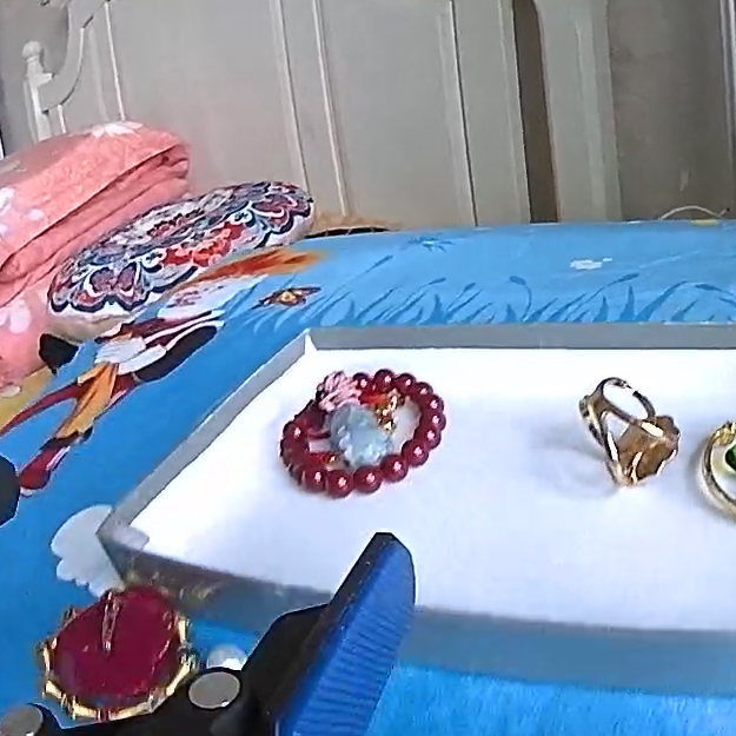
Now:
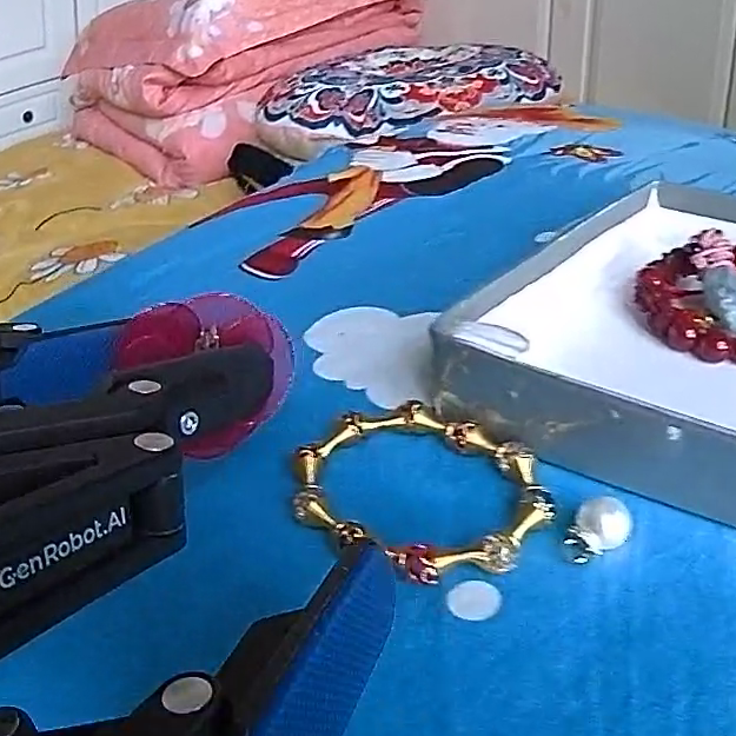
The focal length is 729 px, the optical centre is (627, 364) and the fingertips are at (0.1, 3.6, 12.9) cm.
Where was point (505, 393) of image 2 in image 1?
[152, 576]
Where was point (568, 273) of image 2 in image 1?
[226, 445]
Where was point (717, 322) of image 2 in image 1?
[339, 460]
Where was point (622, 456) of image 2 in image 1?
[254, 608]
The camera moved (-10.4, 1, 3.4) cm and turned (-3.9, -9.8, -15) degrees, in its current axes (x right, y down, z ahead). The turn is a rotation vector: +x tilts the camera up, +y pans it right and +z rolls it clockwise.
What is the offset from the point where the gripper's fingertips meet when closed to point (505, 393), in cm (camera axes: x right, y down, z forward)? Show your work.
In image 1: (152, 576)
Lens distortion: too large to triangulate
Depth by eye ≈ 19.9 cm
Right of the camera = (x − centre x) × depth / focal length = (505 − 627) × 19.9 / 729 = -3.3 cm
Down from the camera = (y − centre y) × depth / focal length = (393 − 364) × 19.9 / 729 = 0.8 cm
Offset = (right, down, depth) − fingertips = (-3.3, 0.8, 19.9) − (0.1, 3.6, 12.9) = (-3.4, -2.8, 7.0) cm
If I closed now, would that point be between the fingertips? no
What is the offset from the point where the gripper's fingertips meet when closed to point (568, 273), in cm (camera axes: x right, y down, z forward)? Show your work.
In image 1: (226, 445)
Lens distortion: too large to triangulate
Depth by eye ≈ 27.4 cm
Right of the camera = (x − centre x) × depth / focal length = (568 − 627) × 27.4 / 729 = -2.2 cm
Down from the camera = (y − centre y) × depth / focal length = (273 − 364) × 27.4 / 729 = -3.4 cm
Offset = (right, down, depth) − fingertips = (-2.2, -3.4, 27.4) − (0.1, 3.6, 12.9) = (-2.3, -7.0, 14.5) cm
If I closed now, would that point be between the fingertips? no
